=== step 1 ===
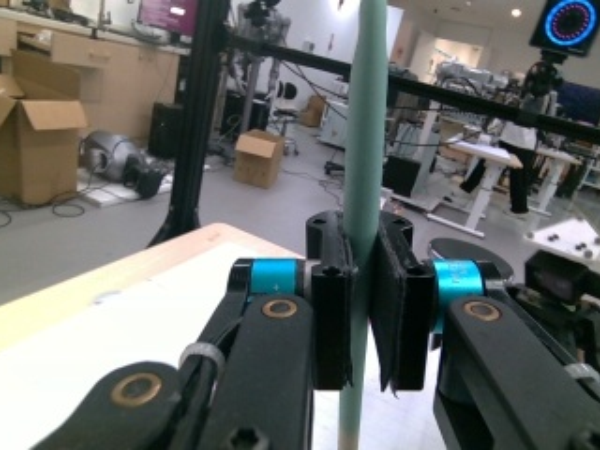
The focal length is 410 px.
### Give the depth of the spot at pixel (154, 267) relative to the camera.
0.62 metres

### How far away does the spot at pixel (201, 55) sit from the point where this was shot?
1.34 metres

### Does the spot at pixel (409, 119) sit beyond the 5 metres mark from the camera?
no

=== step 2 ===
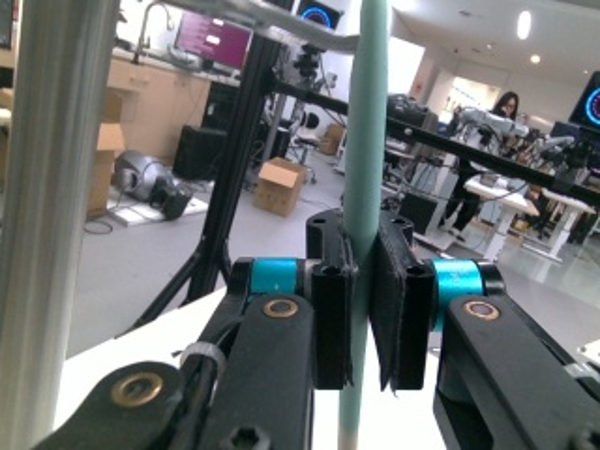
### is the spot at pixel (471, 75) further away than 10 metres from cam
no

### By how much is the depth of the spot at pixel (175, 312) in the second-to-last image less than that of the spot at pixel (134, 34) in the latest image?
2.51 metres

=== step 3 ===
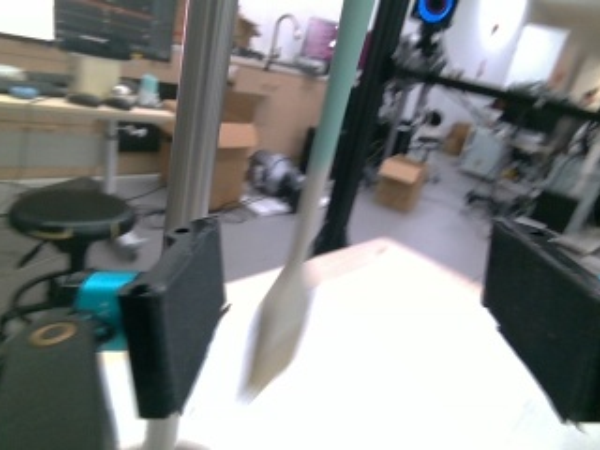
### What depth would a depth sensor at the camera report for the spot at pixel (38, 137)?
1.74 metres

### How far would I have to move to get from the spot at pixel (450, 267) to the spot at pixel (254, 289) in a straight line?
1.97 metres

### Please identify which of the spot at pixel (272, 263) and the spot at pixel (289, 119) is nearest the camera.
the spot at pixel (272, 263)

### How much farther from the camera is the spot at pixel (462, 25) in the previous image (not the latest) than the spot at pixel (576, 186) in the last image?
1.73 metres

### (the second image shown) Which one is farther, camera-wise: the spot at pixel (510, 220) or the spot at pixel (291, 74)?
the spot at pixel (510, 220)

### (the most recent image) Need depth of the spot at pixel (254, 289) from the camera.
0.59 metres

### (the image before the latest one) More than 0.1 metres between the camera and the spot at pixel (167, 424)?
no

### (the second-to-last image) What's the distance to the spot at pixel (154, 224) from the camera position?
2.37 metres

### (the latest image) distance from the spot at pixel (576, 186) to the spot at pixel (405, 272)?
3.24 metres

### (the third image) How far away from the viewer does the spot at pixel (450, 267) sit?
2.31 metres

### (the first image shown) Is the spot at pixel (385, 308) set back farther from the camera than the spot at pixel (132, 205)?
no

